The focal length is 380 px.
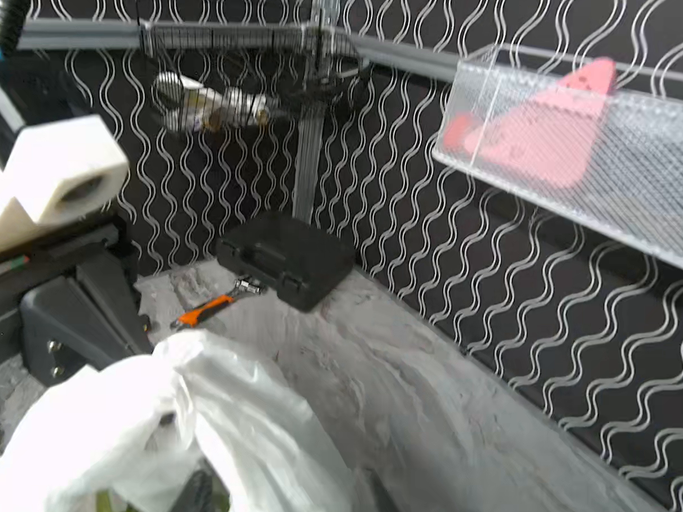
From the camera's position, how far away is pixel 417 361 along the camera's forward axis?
2.144 feet

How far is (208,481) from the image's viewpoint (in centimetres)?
7.8

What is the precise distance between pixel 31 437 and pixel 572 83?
0.54 meters

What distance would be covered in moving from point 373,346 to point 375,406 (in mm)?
117

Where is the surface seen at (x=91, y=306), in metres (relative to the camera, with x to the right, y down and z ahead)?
(-0.118, 0.022, 0.162)

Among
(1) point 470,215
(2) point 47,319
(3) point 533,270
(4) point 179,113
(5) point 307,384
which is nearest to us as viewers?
(2) point 47,319

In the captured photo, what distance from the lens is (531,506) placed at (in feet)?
1.62

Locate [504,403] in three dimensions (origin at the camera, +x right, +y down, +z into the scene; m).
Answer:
(0.247, 0.215, 0.621)

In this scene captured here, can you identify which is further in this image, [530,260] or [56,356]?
[530,260]

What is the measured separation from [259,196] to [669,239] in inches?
27.36

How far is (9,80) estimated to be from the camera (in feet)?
0.37

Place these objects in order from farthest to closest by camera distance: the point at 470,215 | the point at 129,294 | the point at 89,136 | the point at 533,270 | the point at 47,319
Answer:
the point at 470,215, the point at 533,270, the point at 129,294, the point at 47,319, the point at 89,136

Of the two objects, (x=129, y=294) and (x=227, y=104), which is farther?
(x=227, y=104)

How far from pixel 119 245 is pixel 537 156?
42.9 centimetres

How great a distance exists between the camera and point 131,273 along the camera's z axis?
0.682ft

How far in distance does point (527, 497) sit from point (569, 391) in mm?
183

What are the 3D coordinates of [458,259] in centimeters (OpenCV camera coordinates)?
(19.7, 0.8, 69.9)

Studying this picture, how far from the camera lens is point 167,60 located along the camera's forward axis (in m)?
0.59

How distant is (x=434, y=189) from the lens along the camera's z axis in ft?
2.32

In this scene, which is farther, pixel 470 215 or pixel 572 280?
pixel 470 215

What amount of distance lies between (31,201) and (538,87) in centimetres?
47.0

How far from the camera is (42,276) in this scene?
0.509 ft

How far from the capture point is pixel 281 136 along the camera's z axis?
0.84 meters
